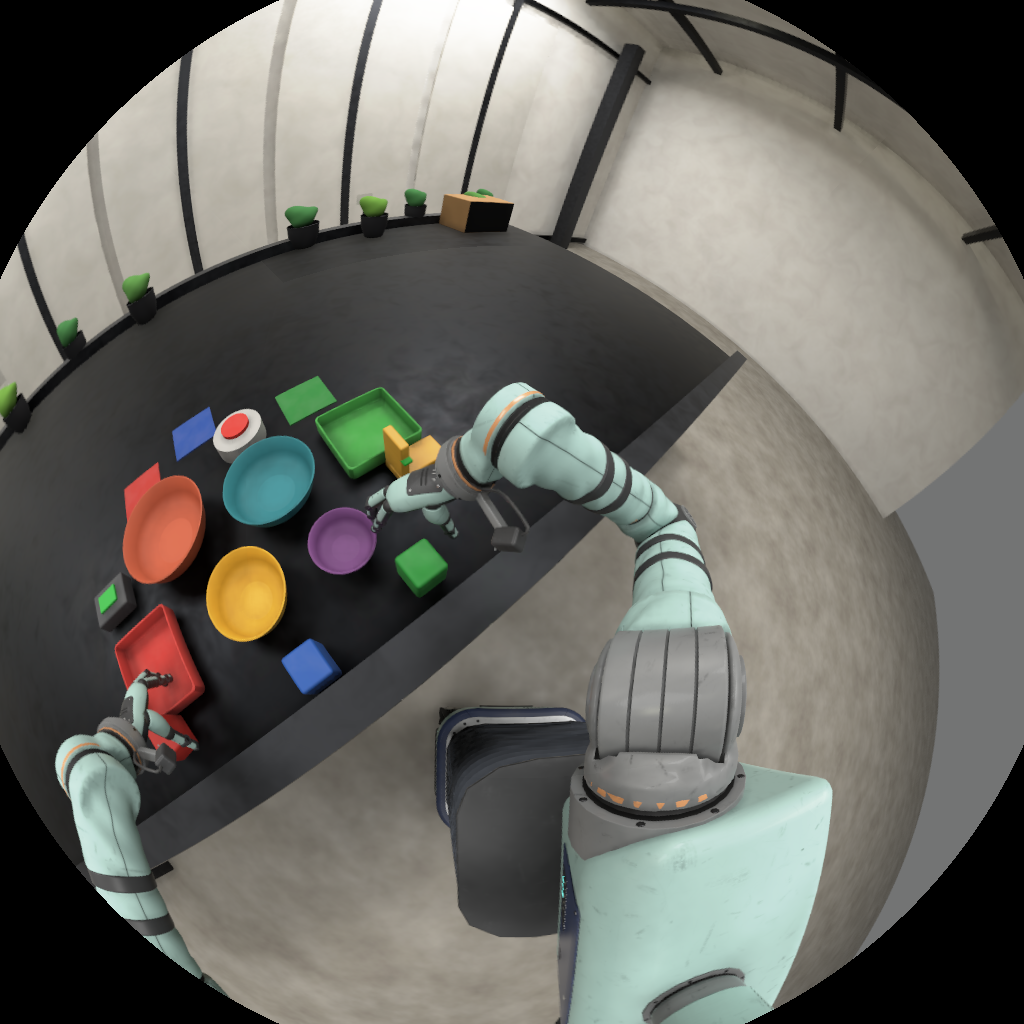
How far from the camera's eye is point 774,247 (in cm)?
247.5

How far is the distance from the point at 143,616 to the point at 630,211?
6.218 metres

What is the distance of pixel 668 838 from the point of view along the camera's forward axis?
0.338ft

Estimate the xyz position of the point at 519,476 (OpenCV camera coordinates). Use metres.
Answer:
(0.006, -0.028, 0.267)

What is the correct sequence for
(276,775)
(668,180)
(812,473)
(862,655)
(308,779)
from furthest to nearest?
(668,180) → (812,473) → (862,655) → (308,779) → (276,775)

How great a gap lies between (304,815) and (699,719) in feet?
4.358

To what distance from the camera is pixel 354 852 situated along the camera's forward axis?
63.7 centimetres

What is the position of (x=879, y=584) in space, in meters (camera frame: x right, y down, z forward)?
(4.102, 0.809, 2.104)

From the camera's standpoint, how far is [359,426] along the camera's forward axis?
0.536 meters

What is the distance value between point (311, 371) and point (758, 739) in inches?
89.83

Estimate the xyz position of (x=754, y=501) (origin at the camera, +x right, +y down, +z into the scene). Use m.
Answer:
(1.704, -0.074, 1.961)

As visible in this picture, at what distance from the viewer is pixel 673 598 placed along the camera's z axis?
0.233 m

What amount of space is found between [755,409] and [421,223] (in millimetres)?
3347

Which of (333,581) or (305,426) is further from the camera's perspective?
(305,426)

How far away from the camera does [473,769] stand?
0.391m

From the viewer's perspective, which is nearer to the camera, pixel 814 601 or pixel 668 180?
pixel 814 601

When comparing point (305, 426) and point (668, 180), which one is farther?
point (668, 180)

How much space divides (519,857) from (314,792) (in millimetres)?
952

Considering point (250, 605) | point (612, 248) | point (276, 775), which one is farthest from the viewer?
point (612, 248)

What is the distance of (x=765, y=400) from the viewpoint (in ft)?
9.832

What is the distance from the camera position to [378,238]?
1060 millimetres

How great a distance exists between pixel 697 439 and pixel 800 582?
1277 millimetres

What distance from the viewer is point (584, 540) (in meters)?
1.467
